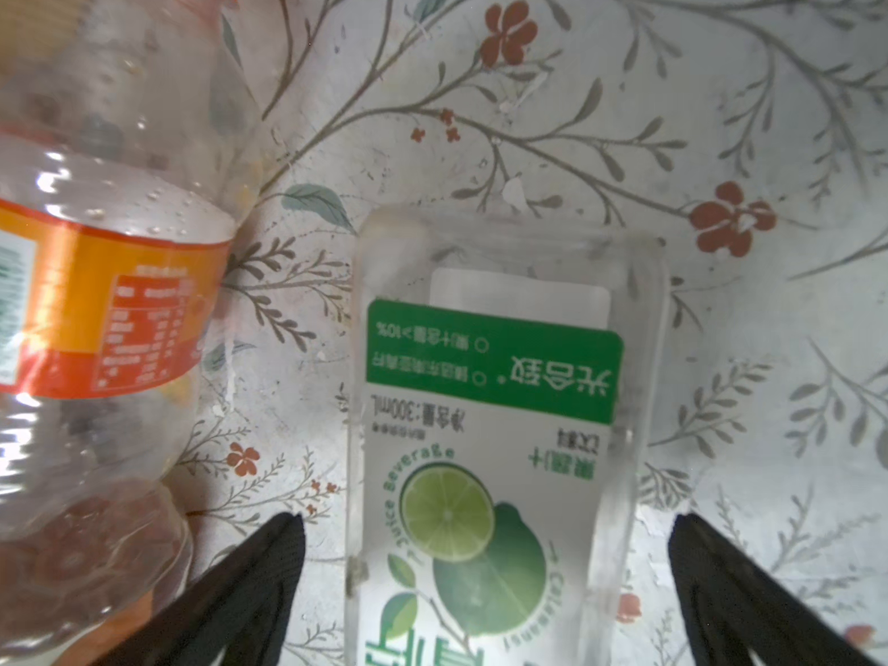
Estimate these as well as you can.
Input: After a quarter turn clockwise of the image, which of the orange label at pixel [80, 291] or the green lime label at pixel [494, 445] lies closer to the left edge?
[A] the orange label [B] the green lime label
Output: [B] the green lime label
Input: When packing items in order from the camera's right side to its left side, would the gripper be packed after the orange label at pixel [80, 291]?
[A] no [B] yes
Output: [A] no
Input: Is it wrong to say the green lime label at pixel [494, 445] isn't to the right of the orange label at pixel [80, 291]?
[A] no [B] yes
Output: [B] yes
